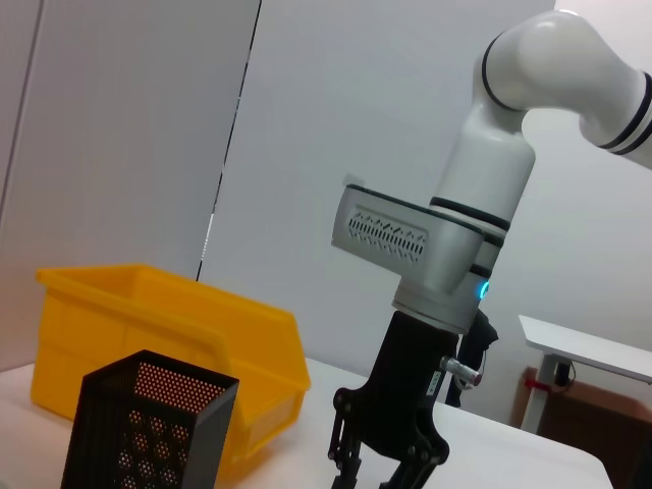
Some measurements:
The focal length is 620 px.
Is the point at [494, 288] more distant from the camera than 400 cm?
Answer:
No
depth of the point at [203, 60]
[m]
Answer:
The camera is 0.803 m from the point at [203, 60].
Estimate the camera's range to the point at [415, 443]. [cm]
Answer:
Roughly 43.4 cm from the viewpoint.
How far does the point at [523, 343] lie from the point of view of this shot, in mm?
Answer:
Close to 2590 mm.
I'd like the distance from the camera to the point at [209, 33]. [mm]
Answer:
I'd estimate 802 mm.
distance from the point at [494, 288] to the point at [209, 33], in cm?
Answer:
Roughly 206.9 cm.
